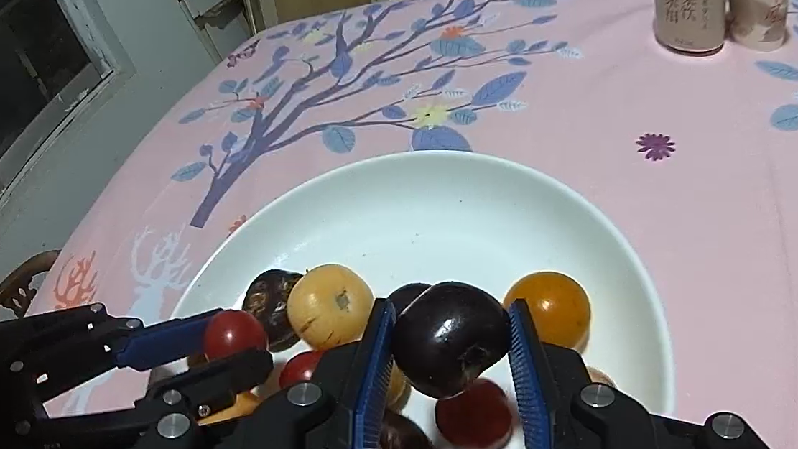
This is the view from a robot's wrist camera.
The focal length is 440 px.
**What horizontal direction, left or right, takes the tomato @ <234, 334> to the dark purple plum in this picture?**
right

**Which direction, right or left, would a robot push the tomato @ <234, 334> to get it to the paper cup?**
right

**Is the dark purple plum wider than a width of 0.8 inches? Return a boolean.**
true

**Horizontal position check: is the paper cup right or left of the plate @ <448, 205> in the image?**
right

